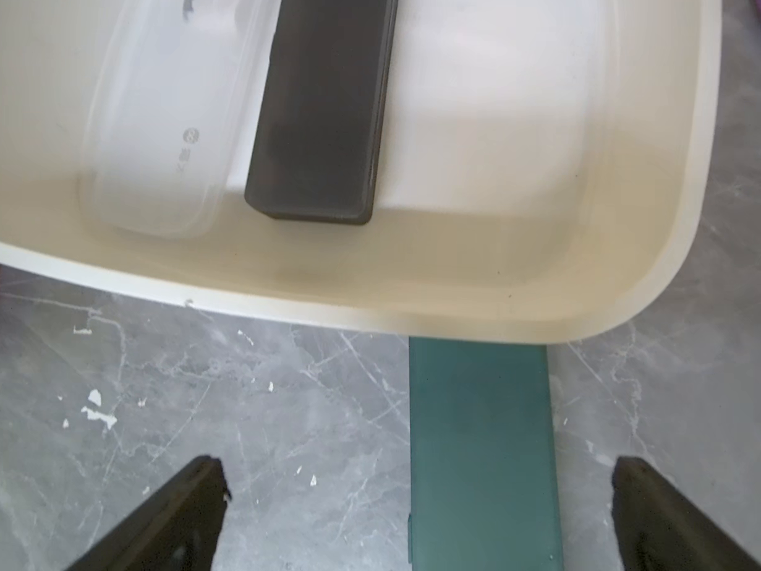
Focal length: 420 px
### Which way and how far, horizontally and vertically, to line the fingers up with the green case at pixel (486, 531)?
Right 3.6 centimeters / down 11.2 centimeters.

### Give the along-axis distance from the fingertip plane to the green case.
5.5 centimeters.

